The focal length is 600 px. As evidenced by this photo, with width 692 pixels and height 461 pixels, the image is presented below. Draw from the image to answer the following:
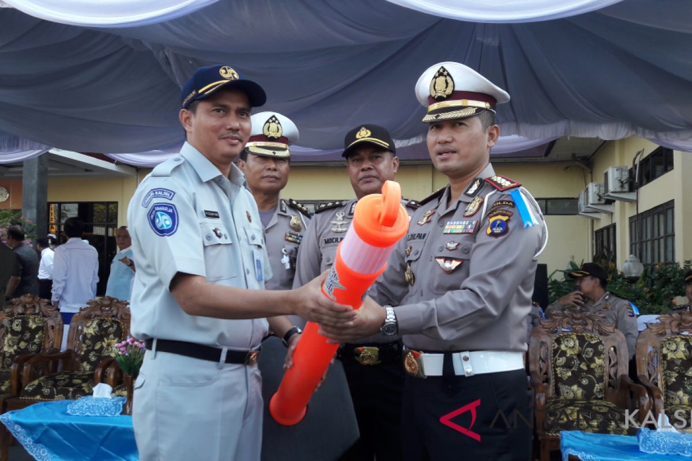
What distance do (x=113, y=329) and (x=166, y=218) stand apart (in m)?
3.29

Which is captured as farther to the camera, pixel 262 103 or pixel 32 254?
pixel 32 254

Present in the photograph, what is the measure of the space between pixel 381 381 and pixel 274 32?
192 centimetres

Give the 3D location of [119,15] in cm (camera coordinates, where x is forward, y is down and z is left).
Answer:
(280, -101, 107)

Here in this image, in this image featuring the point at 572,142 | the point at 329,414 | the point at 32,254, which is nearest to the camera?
the point at 329,414

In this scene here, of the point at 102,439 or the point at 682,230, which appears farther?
the point at 682,230

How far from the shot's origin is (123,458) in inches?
114

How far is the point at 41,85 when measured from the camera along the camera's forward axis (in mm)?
4156

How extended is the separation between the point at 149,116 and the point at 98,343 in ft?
5.88

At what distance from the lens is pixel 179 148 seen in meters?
5.96

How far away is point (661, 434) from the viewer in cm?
235

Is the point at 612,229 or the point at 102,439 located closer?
the point at 102,439

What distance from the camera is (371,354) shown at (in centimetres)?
253

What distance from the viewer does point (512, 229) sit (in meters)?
1.76

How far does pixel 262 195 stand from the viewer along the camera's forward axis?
3043mm

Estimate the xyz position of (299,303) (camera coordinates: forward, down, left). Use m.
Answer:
(1.37, 0.17, 0.11)

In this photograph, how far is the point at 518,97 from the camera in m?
4.30

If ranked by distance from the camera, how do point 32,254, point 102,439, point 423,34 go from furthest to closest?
1. point 32,254
2. point 423,34
3. point 102,439

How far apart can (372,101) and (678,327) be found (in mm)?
2599

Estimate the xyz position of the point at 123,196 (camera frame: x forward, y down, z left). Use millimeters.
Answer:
(13961, -790, 5221)

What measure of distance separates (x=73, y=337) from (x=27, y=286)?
9.94ft

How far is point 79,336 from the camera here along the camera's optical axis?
450cm

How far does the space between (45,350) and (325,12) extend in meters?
3.28
